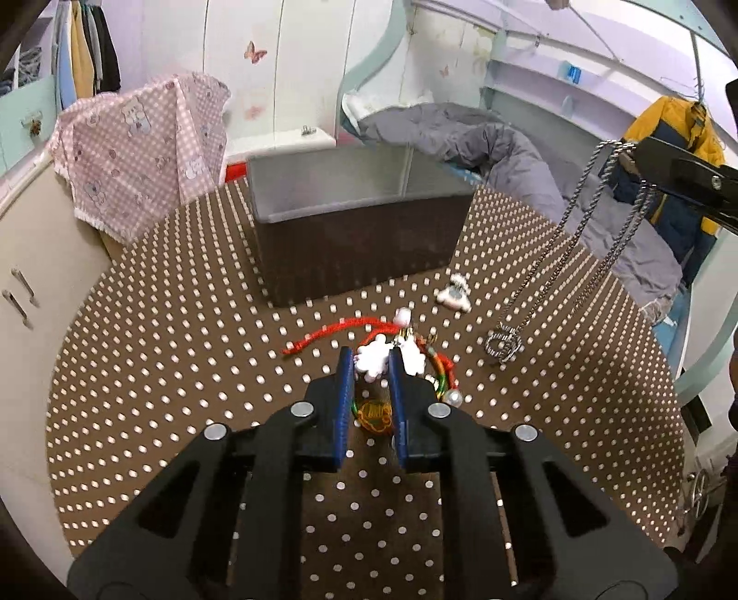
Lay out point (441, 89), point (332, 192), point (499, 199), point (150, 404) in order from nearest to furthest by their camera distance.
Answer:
point (150, 404)
point (332, 192)
point (499, 199)
point (441, 89)

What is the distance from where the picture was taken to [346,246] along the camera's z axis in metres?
0.163

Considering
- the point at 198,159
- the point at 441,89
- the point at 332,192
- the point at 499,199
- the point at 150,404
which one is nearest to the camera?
the point at 150,404

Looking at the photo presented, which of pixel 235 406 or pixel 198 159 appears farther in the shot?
pixel 198 159

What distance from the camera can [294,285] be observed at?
6.60 inches

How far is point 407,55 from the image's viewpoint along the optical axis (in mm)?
1326

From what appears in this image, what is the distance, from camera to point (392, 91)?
1.480 m

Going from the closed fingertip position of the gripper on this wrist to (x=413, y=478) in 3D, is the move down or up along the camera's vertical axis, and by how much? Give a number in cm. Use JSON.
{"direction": "down", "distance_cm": 5.8}

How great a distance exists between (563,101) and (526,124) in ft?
1.312

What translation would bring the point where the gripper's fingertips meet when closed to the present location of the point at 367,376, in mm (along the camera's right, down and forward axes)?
(-1, 8, -2)

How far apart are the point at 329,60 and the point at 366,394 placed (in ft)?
5.574

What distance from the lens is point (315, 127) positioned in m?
1.462

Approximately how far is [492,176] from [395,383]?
1.088 metres

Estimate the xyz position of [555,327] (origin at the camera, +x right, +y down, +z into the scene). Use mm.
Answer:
(145, 33, 189)

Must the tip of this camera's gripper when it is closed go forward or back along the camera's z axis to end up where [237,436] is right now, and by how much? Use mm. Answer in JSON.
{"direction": "back", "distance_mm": 63}

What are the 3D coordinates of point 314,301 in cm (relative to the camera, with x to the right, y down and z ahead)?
(-3.7, 1.0, 18.4)

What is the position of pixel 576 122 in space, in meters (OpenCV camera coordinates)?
(1.224, -0.974, 1.153)

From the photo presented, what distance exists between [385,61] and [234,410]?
5.992 feet

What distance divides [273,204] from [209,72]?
57.55 inches

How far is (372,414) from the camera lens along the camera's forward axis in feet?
0.425

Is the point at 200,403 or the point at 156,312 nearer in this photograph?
the point at 200,403

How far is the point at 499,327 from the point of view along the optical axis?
18.4cm

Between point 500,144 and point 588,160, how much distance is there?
0.839 m

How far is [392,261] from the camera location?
190 mm

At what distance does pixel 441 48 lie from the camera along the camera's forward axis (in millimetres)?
1342

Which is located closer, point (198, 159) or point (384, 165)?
point (384, 165)

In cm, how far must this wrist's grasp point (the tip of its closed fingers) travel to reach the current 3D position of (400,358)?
2.5
